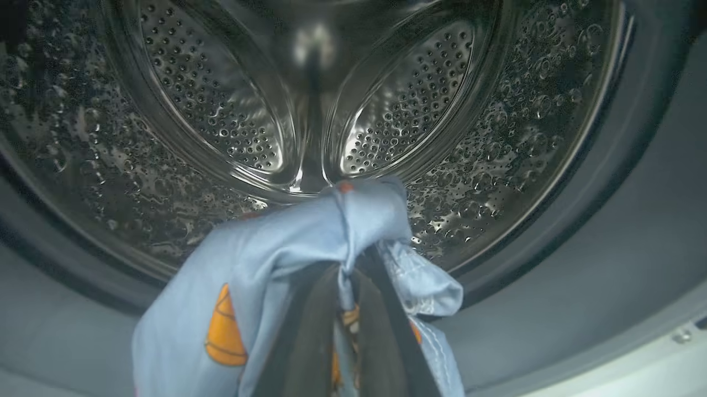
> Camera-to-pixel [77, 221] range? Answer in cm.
Around 18.4cm.
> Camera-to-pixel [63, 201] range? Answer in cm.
Around 17.7cm.
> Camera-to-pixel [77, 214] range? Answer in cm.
Around 18.7cm.
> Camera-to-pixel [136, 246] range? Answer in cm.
Around 21.8cm.
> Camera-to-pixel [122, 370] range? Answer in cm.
Around 16.6cm.
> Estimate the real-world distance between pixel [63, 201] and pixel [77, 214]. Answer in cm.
Roughly 1.4cm.
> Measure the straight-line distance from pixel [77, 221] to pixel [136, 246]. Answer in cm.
About 4.5cm, straight-line.
